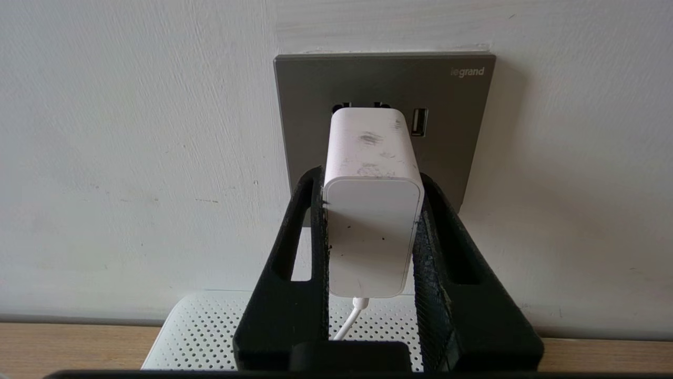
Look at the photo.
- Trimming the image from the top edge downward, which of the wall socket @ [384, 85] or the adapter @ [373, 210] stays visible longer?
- the adapter
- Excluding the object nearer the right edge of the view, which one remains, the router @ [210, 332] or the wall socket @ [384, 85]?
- the router
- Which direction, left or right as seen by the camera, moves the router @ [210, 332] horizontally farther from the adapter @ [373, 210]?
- left
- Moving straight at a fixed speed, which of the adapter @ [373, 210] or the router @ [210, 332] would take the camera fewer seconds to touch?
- the adapter
